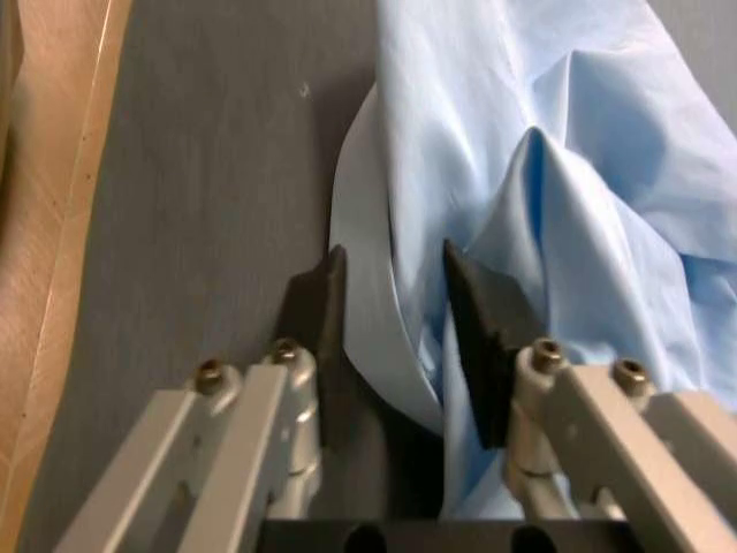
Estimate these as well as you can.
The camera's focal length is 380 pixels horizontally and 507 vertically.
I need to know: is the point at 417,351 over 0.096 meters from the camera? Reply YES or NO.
YES
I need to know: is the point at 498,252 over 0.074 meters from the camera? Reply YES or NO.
YES
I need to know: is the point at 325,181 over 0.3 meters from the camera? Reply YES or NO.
NO
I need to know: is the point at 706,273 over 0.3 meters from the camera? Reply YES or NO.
NO
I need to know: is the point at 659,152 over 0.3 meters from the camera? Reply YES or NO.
NO
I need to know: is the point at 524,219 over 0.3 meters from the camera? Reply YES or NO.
NO
